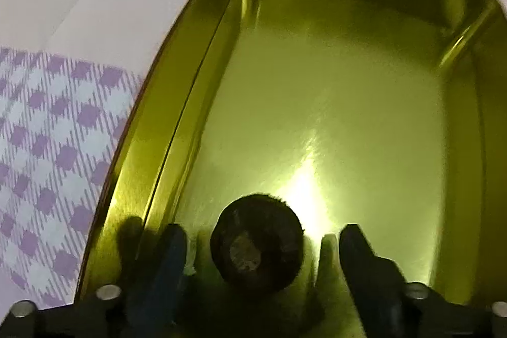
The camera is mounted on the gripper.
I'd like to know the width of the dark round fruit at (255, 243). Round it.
Something like 4 cm.

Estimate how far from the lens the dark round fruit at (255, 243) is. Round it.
11 cm from the camera.

